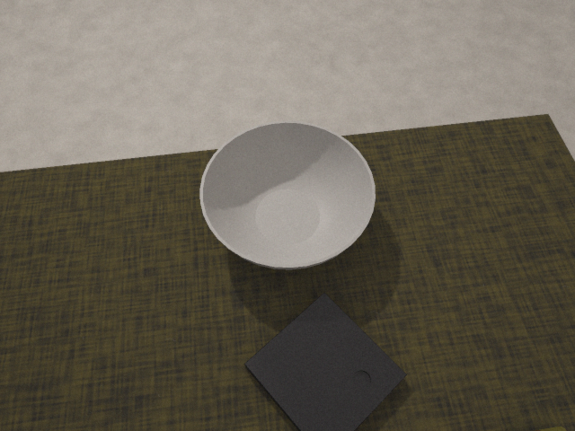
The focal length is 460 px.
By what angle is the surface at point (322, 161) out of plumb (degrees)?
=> 36°
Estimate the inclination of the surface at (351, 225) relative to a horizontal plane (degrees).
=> 57°
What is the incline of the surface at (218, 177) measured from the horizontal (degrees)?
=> 65°
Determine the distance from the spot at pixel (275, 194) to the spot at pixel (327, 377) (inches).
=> 8.3 in
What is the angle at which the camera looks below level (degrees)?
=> 60°
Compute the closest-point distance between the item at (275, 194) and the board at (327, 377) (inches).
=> 1.2 in
